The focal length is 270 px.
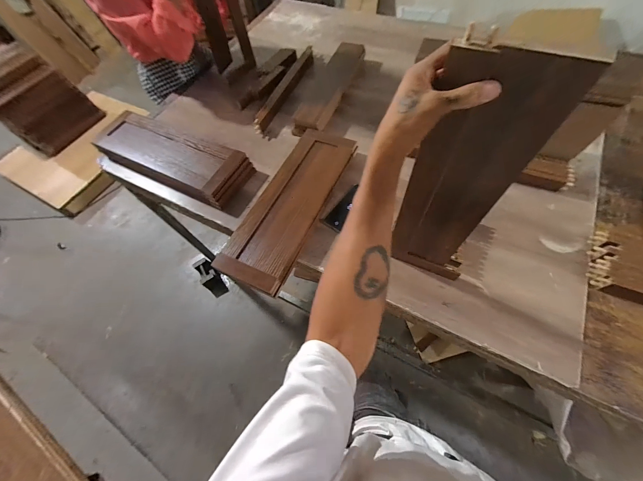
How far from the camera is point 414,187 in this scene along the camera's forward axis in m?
0.451

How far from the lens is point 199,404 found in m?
1.351

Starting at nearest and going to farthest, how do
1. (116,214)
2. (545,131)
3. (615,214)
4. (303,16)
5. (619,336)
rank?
(545,131) < (619,336) < (615,214) < (303,16) < (116,214)

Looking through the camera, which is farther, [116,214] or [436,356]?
[116,214]

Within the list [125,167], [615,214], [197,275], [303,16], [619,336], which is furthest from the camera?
[197,275]

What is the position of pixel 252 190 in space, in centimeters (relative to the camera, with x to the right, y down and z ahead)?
(-21.4, -15.6, 84.3)

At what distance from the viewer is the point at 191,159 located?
2.680 ft

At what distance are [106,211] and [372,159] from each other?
218.5cm

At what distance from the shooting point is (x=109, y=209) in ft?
6.164

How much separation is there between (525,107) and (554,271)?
543 mm

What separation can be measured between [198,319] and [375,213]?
160.0 cm

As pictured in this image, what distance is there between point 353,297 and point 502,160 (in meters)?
0.261

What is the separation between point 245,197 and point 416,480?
0.755 metres

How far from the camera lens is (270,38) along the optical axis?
1.177 metres

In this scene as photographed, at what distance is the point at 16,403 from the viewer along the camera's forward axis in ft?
3.255

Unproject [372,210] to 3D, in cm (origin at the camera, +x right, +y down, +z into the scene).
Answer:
(6.0, -3.5, 31.5)

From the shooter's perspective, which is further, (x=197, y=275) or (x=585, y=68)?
(x=197, y=275)

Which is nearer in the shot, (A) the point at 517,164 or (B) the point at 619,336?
(A) the point at 517,164

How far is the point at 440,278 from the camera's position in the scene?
0.664 m

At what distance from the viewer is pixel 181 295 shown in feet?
5.548

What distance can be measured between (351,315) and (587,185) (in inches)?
34.08

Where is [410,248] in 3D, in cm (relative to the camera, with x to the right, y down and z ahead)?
(20.8, 1.9, 63.2)

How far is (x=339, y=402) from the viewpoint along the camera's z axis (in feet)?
0.805
